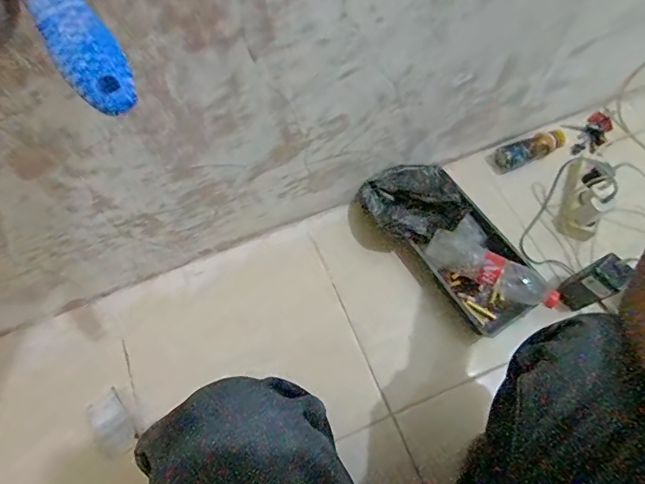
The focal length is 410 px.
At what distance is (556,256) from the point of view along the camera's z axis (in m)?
0.825

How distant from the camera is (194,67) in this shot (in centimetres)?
45.1

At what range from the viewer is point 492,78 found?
741mm

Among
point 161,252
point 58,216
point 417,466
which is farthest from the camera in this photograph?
point 161,252

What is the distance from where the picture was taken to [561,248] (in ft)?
2.732

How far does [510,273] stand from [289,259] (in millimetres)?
407

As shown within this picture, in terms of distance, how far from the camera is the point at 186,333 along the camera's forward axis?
795mm

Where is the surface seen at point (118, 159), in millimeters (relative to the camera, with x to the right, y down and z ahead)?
(-261, -106, 524)

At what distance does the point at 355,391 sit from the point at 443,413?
0.505 feet

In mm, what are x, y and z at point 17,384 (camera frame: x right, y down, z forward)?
(-581, 272, 780)

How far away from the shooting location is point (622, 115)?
3.204 ft

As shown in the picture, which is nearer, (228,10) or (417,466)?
(228,10)

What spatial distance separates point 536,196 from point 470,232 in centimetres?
20.7

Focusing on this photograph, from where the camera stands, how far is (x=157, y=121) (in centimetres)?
49.8

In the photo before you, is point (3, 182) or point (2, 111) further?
point (3, 182)

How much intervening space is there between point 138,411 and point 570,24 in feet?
3.346

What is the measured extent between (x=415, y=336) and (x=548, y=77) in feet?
1.806

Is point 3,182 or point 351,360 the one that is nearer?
point 3,182

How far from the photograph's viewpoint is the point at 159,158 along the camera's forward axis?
0.557 meters

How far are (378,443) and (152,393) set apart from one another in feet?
1.351

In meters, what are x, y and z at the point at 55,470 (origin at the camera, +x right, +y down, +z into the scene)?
(-0.467, 0.399, 0.717)

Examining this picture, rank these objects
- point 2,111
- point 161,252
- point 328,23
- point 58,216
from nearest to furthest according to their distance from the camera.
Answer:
point 2,111
point 328,23
point 58,216
point 161,252

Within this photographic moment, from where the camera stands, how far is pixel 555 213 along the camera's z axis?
872 millimetres
